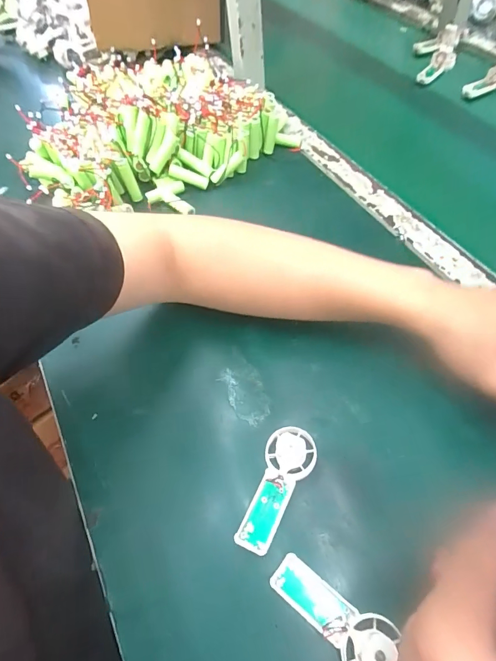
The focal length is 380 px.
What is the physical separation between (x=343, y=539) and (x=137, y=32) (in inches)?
52.89

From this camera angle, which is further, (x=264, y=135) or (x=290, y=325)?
(x=264, y=135)

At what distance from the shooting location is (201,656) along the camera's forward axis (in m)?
0.234

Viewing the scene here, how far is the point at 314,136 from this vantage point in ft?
1.892

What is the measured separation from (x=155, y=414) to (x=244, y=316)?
121 millimetres

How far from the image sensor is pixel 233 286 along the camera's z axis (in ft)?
1.090

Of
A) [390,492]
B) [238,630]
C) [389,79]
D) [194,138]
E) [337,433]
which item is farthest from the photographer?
[389,79]

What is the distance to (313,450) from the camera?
0.288m

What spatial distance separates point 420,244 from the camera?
1.391 ft

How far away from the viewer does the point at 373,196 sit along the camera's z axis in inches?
19.00

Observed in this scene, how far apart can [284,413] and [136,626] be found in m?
0.183

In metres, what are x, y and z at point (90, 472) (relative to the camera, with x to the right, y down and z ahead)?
(-0.125, 0.116, 0.308)

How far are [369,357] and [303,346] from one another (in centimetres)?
6.0

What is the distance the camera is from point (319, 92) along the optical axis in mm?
1074

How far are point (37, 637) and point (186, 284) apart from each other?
0.277 metres

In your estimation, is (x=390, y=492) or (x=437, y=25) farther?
(x=437, y=25)

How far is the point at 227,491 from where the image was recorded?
0.293 m

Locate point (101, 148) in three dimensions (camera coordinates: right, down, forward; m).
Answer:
(-0.175, -0.218, 0.493)

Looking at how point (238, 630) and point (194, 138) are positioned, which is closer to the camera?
point (238, 630)

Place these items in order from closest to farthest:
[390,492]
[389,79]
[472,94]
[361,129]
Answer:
[390,492] < [472,94] < [389,79] < [361,129]

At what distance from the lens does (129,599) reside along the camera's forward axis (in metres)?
0.256

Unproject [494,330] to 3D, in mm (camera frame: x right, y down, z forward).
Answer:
(177, 1, 260)

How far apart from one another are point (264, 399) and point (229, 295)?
0.098 metres
